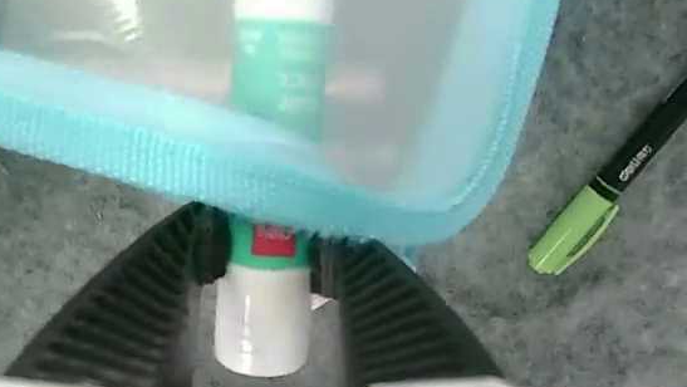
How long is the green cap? Around 3.9 centimetres
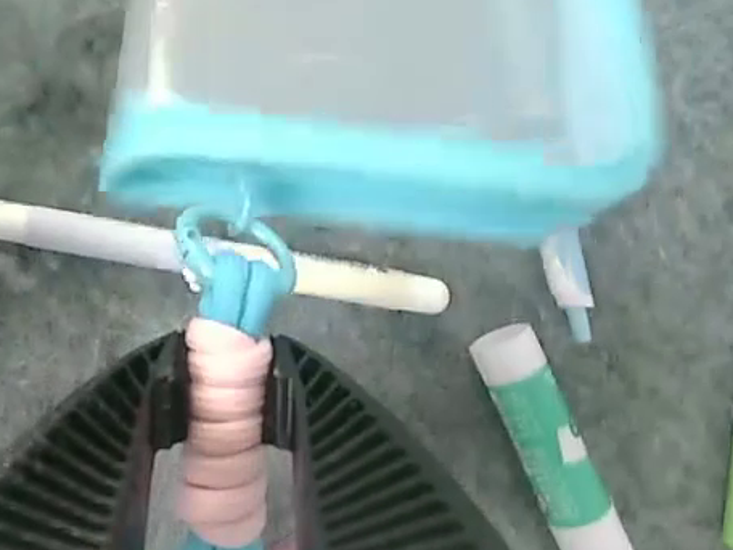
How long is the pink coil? Around 4.1 centimetres
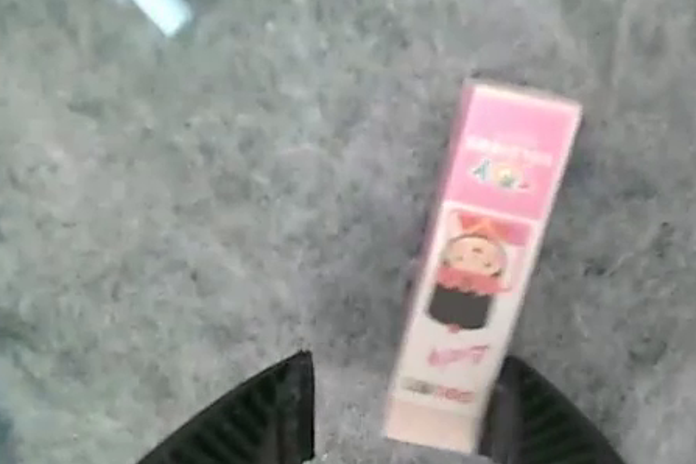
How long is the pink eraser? Around 6.3 centimetres
